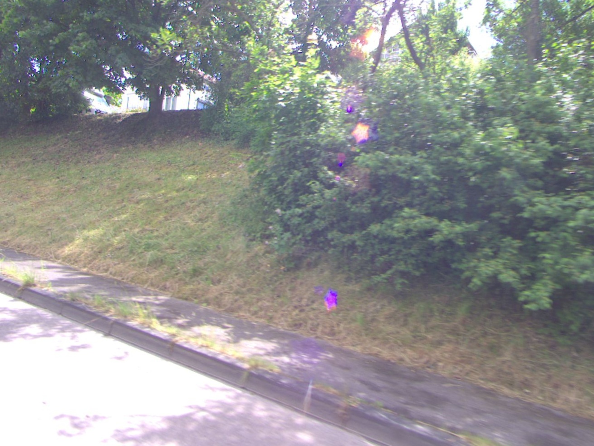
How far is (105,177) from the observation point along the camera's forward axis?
1335 cm

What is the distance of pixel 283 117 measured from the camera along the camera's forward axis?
25.5 feet

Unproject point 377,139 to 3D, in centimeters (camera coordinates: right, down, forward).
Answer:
(104, -103, 571)

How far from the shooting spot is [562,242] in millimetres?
4077

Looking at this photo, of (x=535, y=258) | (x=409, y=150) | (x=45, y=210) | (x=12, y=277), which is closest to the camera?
(x=535, y=258)

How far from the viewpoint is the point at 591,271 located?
3914 mm

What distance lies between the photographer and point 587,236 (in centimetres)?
414

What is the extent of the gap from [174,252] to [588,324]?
243 inches

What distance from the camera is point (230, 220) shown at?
8.41m

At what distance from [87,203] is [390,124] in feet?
27.3

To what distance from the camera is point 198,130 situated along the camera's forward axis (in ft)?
57.3

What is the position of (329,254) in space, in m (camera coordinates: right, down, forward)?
(0.48, 0.44, 6.57)

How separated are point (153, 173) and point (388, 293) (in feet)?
30.8

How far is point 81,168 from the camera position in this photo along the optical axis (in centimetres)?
1496

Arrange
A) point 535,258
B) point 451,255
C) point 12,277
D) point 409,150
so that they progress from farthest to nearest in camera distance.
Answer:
point 12,277 > point 409,150 > point 451,255 > point 535,258

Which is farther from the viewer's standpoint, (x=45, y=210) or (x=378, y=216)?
(x=45, y=210)

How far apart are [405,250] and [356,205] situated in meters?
1.65

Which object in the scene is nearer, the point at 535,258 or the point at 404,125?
the point at 535,258

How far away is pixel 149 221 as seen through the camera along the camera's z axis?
9.45 meters

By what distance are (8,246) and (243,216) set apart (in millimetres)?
5501

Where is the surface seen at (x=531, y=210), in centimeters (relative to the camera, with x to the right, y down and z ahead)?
(263, -13, 484)

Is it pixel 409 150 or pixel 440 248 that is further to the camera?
pixel 409 150

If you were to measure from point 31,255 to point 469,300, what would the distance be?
26.8 ft
